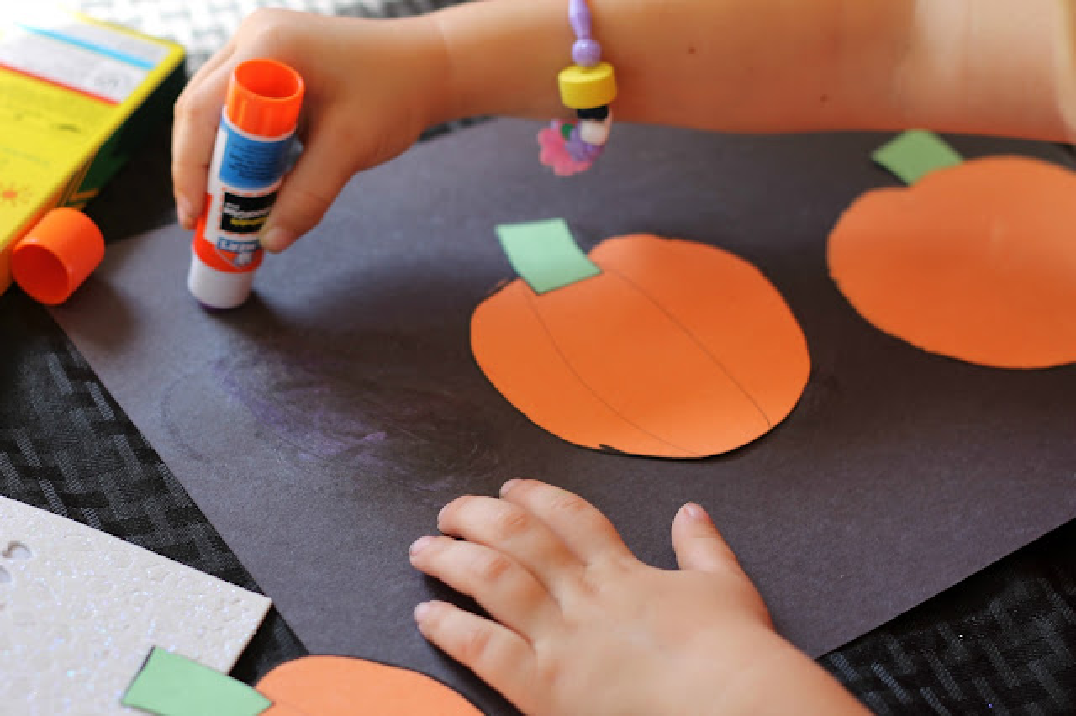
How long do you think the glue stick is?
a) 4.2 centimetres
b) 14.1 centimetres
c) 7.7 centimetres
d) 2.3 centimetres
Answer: c
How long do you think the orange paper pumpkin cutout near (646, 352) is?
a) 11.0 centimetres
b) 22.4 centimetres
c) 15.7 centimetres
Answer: a
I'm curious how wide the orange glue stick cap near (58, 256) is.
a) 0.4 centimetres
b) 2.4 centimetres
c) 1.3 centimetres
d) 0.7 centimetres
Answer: b
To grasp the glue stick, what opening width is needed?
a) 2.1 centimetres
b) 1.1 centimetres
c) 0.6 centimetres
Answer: a
